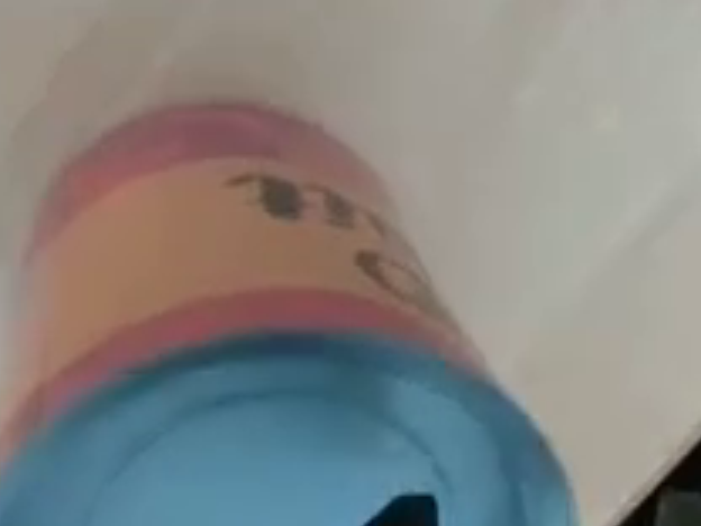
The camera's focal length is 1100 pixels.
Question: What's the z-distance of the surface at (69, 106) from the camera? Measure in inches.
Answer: 7.0 inches

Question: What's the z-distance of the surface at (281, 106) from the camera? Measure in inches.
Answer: 7.3 inches

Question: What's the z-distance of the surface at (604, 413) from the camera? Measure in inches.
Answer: 8.9 inches

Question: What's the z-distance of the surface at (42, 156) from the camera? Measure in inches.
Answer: 7.1 inches

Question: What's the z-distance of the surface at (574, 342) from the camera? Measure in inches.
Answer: 8.5 inches

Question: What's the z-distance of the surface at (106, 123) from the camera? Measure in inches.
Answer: 7.1 inches

